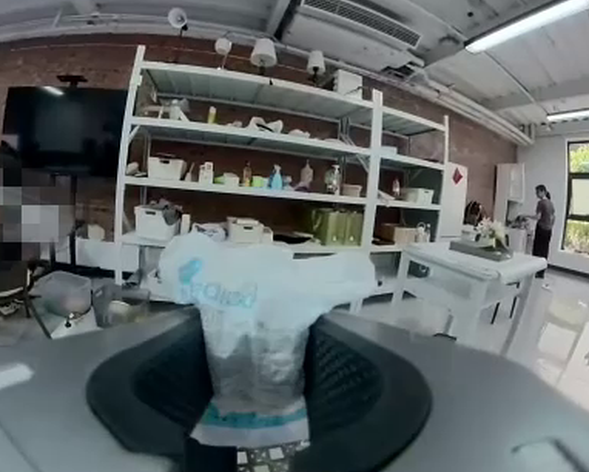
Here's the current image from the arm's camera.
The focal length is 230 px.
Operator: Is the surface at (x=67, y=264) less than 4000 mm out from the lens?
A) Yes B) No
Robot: A
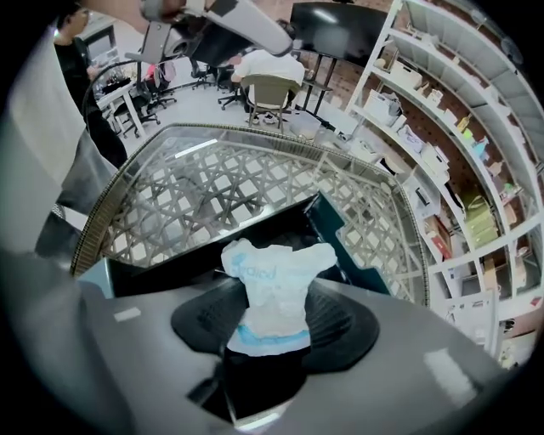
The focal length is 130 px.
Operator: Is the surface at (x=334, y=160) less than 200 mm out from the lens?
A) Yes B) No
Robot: B
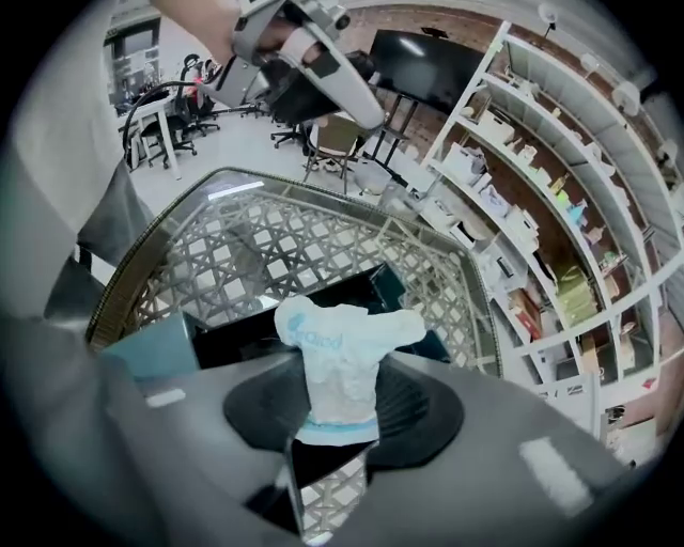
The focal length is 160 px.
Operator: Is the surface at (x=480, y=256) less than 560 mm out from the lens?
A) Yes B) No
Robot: B
